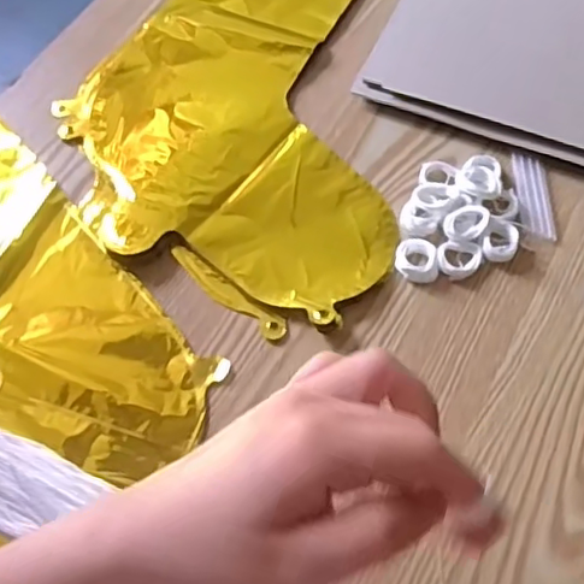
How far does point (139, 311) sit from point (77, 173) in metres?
0.120

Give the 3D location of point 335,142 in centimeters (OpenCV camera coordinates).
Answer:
(3.0, -10.5, 51.2)

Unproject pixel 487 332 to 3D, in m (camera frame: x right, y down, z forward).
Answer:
(0.116, 0.024, 0.441)

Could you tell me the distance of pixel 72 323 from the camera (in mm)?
448

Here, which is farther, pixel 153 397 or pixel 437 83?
pixel 437 83

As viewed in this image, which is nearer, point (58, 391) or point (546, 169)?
point (58, 391)

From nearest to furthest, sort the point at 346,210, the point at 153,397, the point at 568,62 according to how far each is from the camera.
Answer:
the point at 153,397 < the point at 346,210 < the point at 568,62

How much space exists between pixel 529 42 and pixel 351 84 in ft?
0.447

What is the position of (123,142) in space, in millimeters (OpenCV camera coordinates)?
(-118, -104, 504)

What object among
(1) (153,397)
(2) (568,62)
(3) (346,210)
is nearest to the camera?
(1) (153,397)

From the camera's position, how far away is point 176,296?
0.458 m

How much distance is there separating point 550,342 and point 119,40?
1.253 ft

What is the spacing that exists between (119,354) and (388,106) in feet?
0.842

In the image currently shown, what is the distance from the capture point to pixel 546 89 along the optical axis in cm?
52.0

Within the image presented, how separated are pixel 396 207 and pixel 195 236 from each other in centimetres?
13.3

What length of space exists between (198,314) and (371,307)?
10.7cm

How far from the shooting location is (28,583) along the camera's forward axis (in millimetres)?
251

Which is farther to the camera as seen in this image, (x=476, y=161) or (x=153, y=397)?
(x=476, y=161)

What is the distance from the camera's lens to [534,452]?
1.339ft

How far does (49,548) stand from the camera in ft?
0.837

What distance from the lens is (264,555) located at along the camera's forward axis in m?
0.221

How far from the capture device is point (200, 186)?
488 mm

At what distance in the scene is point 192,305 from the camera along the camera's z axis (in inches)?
17.92
